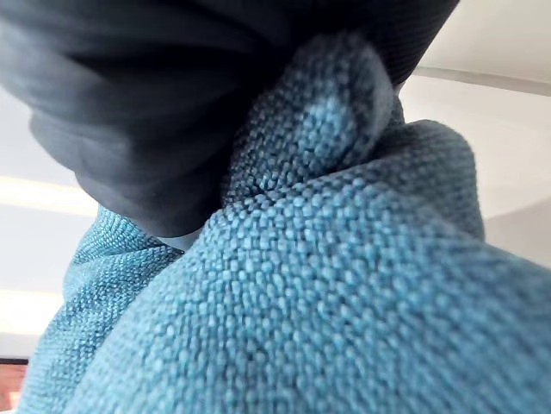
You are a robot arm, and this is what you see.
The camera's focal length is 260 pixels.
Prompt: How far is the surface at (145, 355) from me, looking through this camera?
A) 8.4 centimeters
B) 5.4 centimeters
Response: B) 5.4 centimeters

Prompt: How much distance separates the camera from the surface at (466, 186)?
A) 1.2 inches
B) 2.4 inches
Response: B) 2.4 inches

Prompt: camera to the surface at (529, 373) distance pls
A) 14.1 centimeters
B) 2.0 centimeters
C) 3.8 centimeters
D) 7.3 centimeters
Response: C) 3.8 centimeters

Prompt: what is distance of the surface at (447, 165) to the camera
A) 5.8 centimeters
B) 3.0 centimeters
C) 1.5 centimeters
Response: A) 5.8 centimeters

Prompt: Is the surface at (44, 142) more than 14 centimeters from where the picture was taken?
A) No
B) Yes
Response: A) No

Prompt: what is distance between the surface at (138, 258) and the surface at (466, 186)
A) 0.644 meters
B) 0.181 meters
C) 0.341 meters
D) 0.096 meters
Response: D) 0.096 meters

